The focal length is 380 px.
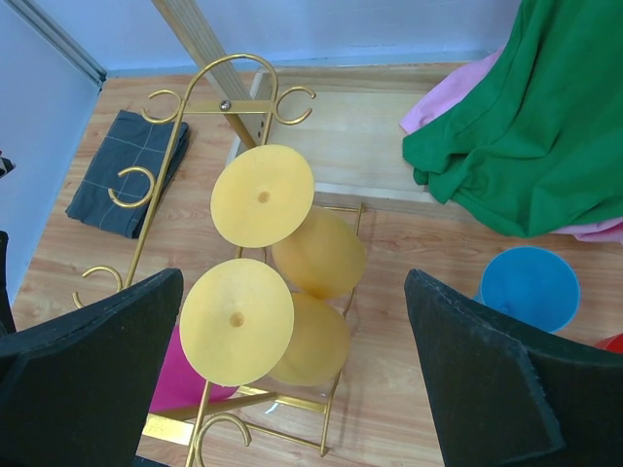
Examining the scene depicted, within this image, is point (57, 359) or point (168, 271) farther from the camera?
point (168, 271)

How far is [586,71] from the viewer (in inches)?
14.01

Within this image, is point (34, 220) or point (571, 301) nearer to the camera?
point (571, 301)

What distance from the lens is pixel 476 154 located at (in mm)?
489

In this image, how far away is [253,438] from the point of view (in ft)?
1.703

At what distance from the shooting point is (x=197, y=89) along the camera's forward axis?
785 mm

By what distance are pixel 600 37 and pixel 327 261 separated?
0.307 meters

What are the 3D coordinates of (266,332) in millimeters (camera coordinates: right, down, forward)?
(-25, 59, 220)

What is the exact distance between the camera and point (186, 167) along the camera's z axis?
0.718 m

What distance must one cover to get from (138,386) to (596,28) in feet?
1.421

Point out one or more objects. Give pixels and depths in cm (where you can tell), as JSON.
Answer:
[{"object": "rack", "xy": [186, 107], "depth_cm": 30.6}, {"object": "yellow glasses", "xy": [237, 321]}, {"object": "dark folded cloth", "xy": [109, 161], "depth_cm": 72.6}]

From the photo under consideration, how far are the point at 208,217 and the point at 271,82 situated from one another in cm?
27.3

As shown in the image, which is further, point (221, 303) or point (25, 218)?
point (25, 218)

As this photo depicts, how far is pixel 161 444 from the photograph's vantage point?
548 millimetres

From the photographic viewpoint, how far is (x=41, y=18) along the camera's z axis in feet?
2.509

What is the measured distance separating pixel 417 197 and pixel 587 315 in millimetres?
257

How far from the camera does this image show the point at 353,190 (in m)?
0.554

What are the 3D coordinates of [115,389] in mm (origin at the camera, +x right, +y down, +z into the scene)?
(-52, 42, 100)
